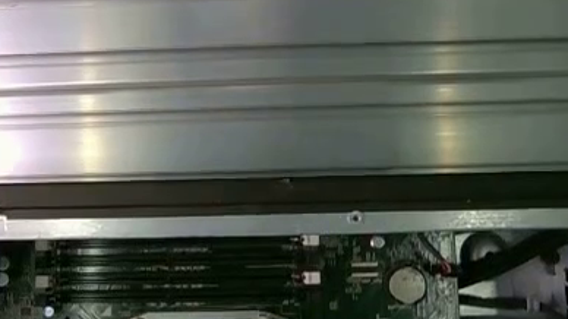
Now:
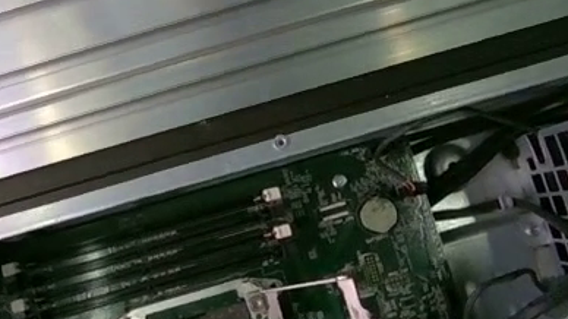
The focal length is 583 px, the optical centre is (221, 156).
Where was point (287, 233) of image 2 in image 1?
[316, 280]
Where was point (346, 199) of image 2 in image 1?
[379, 261]
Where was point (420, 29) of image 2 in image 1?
[491, 113]
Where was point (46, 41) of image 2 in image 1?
[122, 31]
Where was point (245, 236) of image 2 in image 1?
[273, 271]
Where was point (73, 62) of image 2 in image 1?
[142, 57]
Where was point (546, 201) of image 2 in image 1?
out of view
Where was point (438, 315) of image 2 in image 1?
out of view
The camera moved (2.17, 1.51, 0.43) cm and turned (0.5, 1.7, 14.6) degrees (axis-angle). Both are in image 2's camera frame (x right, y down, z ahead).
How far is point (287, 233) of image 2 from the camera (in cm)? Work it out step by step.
In image 1: (316, 280)
Lens distortion: small
Corrected for the turn = (316, 280) rotated by (-0.5, -1.7, -14.6) degrees = (327, 259)
Shift in x = 327 − 287 = 40 px
Pixels from centre = 327 − 221 = 106 px
Depth = (focal length × move right − pixels from centre × move ahead) / shift = (583 × 2.17 − 106 × 0.43) / 40 = (1265.11 − 45.58) / 40 = 1219.53 / 40 = 30.5 cm
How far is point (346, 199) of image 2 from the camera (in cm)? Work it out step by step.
In image 1: (379, 261)
Lens distortion: small
Corrected for the turn = (379, 261) rotated by (-0.5, -1.7, -14.6) degrees = (383, 225)
Shift in x = 383 − 346 = 37 px
Pixels from centre = 383 − 221 = 162 px
Depth = (focal length × move right − pixels from centre × move ahead) / shift = (583 × 2.17 − 162 × 0.43) / 37 = (1265.11 − 69.66) / 37 = 1195.45 / 37 = 32.3 cm
